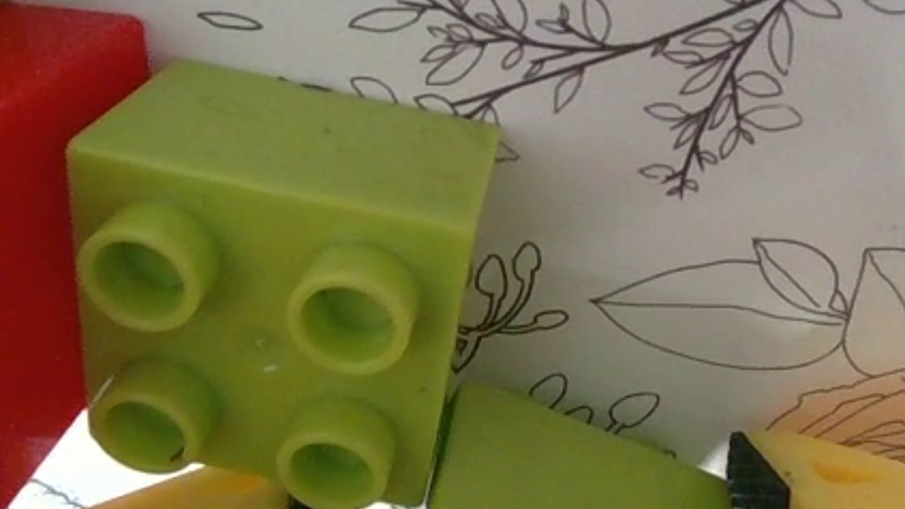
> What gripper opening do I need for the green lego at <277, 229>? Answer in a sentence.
A grasp on the green lego at <277, 229> requires a jaw opening of about 2.9 centimetres.
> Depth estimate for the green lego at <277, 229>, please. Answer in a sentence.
The camera's distance to the green lego at <277, 229> comes out to 6.4 centimetres.
